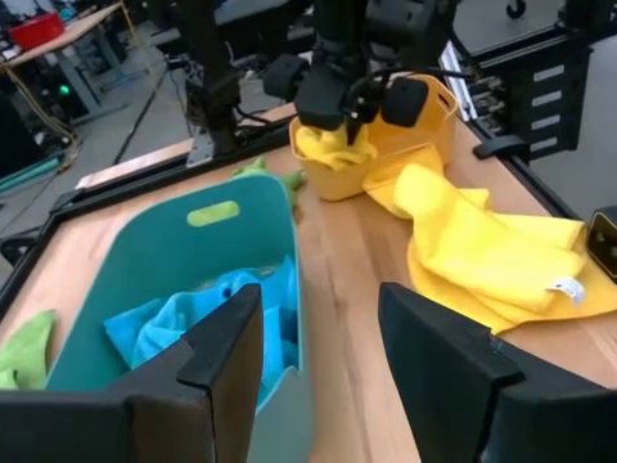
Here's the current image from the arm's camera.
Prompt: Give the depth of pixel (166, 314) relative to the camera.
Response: It's about 35.7 centimeters away.

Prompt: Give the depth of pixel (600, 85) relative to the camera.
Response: It's about 222.6 centimeters away.

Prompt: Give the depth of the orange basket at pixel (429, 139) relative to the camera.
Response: It's about 53.0 centimeters away.

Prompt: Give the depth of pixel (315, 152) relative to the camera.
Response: It's about 51.5 centimeters away.

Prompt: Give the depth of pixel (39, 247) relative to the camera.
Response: It's about 71.2 centimeters away.

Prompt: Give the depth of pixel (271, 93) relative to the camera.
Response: It's about 49.3 centimeters away.

